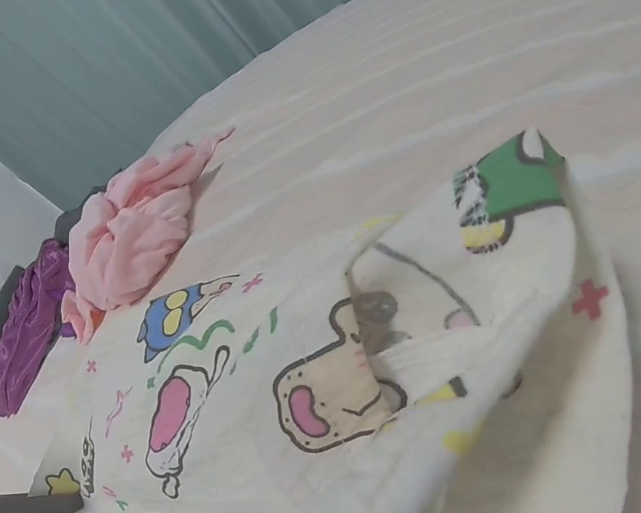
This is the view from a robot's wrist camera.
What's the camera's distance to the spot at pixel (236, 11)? About 1.345 meters from the camera.
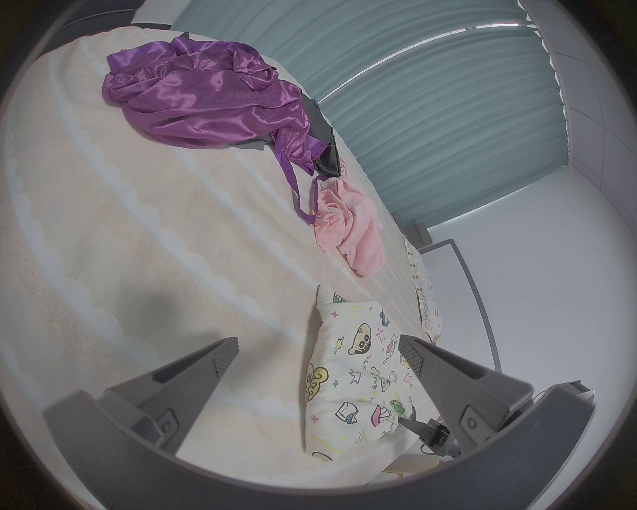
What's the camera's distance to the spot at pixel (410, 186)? About 1.448 meters from the camera.
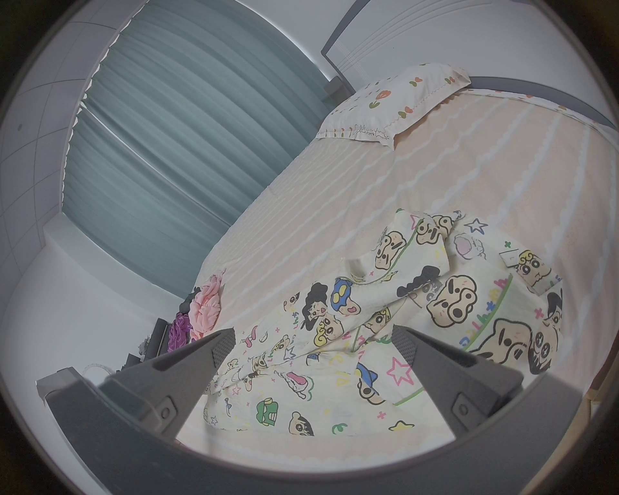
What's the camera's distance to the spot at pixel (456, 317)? About 0.100 meters from the camera.
